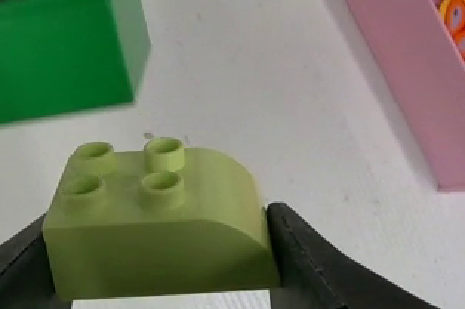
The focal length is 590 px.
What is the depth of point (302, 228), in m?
0.124
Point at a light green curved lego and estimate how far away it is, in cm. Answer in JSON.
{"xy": [165, 219], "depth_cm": 11.6}
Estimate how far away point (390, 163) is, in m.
0.367
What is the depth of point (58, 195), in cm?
12.7
